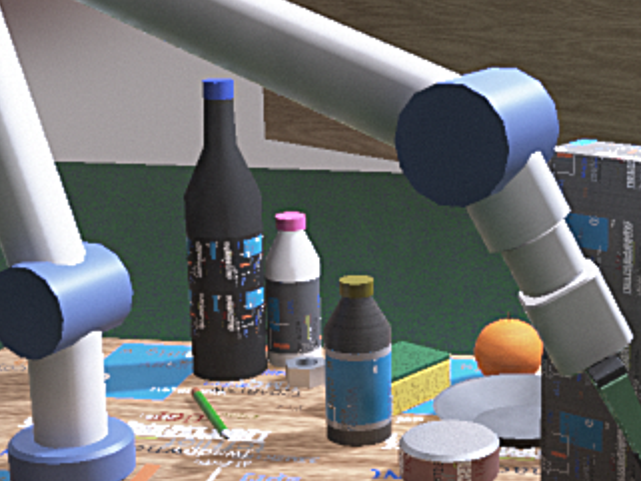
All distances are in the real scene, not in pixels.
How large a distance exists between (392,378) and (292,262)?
0.195m

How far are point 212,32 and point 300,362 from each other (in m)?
0.530

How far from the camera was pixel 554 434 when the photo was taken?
1.056m

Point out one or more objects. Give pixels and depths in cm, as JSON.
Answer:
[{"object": "bottle", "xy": [224, 250], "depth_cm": 135.4}, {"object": "nut", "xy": [304, 372], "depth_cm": 135.4}]

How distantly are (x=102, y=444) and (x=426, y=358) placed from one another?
330 millimetres

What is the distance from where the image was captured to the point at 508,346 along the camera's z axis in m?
1.312

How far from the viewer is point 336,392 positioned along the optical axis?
3.945 feet

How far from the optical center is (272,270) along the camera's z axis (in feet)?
4.598

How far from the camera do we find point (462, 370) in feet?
4.572

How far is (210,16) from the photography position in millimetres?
930

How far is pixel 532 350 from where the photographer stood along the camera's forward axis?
1.317 metres

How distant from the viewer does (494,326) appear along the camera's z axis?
4.378 ft

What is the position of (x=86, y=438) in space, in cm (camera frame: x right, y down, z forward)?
(-19.0, 16.3, 114.5)

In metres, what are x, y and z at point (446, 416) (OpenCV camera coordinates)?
(0.114, 0.161, 1.220)
